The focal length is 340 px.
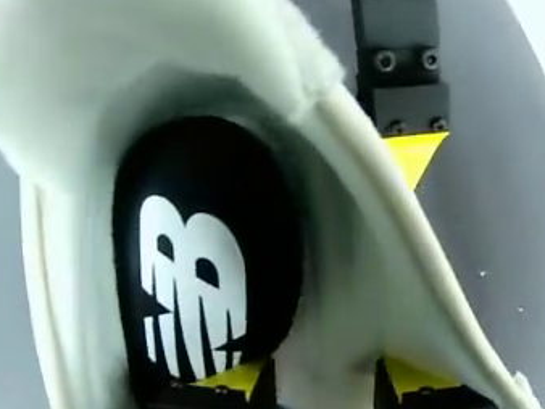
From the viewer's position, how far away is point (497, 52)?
132 mm

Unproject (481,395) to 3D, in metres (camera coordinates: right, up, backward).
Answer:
(0.053, -0.050, -0.066)

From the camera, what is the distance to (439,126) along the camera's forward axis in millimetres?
79

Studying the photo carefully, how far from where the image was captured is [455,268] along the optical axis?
0.415 ft

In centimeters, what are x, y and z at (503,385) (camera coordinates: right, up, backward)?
(5.9, -4.7, -6.4)

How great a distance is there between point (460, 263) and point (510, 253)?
0.028 meters

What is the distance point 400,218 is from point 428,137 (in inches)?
1.22

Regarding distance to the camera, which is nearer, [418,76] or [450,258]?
[418,76]

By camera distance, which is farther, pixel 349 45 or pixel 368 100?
pixel 349 45

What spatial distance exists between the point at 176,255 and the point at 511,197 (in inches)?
5.52

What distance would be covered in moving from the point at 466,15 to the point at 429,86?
0.358ft

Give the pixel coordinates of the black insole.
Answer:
(199, 260)

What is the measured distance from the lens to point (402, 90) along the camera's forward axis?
0.250ft

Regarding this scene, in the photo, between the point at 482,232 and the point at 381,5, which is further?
the point at 482,232

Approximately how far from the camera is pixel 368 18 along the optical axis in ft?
0.239

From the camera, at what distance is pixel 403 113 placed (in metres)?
0.079

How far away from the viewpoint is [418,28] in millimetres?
72

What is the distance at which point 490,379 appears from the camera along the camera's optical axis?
0.216 feet
